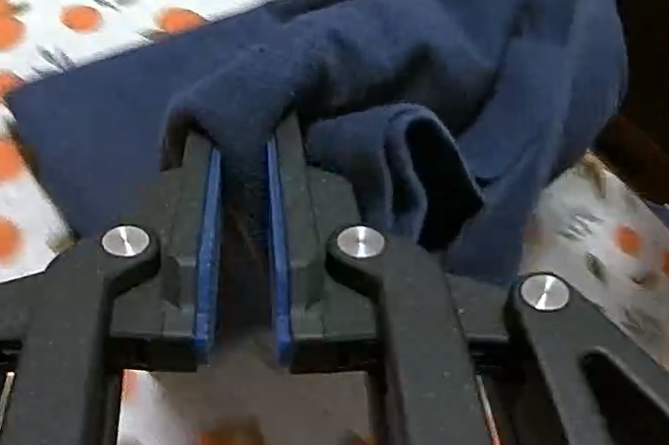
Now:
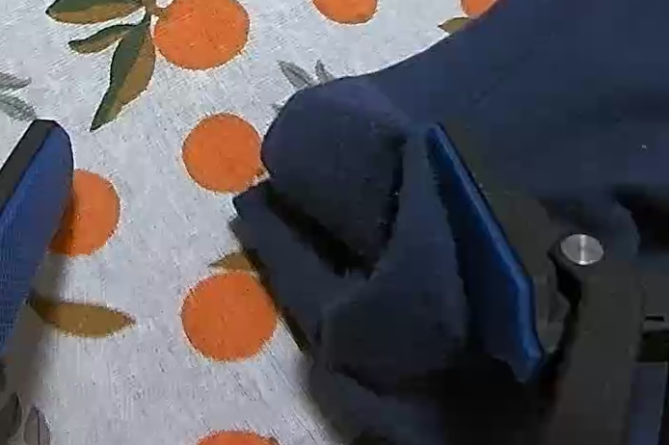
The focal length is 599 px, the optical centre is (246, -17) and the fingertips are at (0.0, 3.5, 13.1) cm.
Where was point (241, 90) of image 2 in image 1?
[16, 61]
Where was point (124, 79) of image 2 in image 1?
out of view
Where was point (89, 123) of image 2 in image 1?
out of view
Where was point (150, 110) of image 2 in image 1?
out of view
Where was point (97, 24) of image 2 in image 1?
out of view
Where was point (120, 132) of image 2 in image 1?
out of view
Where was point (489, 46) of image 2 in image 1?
[174, 46]
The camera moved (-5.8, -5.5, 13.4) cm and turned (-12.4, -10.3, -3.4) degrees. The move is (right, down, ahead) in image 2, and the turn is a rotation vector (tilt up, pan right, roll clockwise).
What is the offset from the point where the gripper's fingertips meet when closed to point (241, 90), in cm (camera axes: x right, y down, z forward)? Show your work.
Same point in image 1: (16, 61)
Lens distortion: large, but it mostly cancels out here
Corrected for the turn = (16, 61) rotated by (12.4, 10.3, 3.4) degrees = (133, -80)
Disparity in y = -80 - 90 = -170 px
Pixels from centre = -80 - (-17) = -63 px
Depth = (focal length * move down - pixels from centre * move ahead) / disparity = (599 * (-5.5) - (-63) * 13.4) / (-170) = (-3294.5 - (-844.2)) / (-170) = -2450.3 / (-170) = 14.4 cm
Right of the camera = (x - centre x) * depth / focal length = (241 - 246) * 14.4 / 599 = -0.1 cm
Down from the camera = (y - centre y) * depth / focal length = (90 - (-17)) * 14.4 / 599 = 2.6 cm
From the fingertips = (right, down, depth) - fingertips = (-0.1, 2.6, 14.4) - (0.0, 3.5, 13.1) = (-0.1, -0.9, 1.3) cm
Between the fingers? no
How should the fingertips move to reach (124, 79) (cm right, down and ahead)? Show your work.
Same point in image 1: out of view, so can't triangulate
Depth by eye: about 14.8 cm
Right of the camera = (x - centre x) * depth / focal length = (124 - 246) * 14.8 / 599 = -3.0 cm
Down from the camera = (y - centre y) * depth / focal length = (79 - (-17)) * 14.8 / 599 = 2.4 cm
From the fingertips = (right, down, depth) - fingertips = (-3.0, 2.4, 14.8) - (0.0, 3.5, 13.1) = (-3.0, -1.1, 1.7) cm
Between the fingers? no
